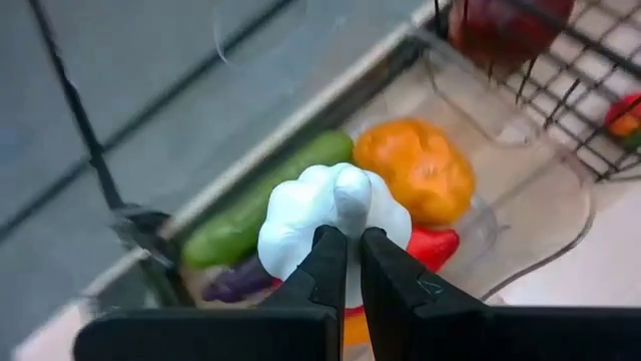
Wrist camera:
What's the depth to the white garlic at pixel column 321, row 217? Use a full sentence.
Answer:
The depth of the white garlic at pixel column 321, row 217 is 4.5 inches.
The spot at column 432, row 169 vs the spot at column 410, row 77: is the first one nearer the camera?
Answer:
yep
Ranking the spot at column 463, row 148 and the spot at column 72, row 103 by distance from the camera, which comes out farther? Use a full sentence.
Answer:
As for the spot at column 463, row 148 and the spot at column 72, row 103, the farther away is the spot at column 72, row 103.
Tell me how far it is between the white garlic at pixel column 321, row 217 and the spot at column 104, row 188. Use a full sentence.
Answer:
The 3D distance between the white garlic at pixel column 321, row 217 and the spot at column 104, row 188 comes to 63.0 inches.
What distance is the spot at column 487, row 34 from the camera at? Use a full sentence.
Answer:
The spot at column 487, row 34 sits 9.1 inches from the camera.
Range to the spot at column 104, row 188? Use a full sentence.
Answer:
The camera sees the spot at column 104, row 188 at a depth of 55.1 inches.
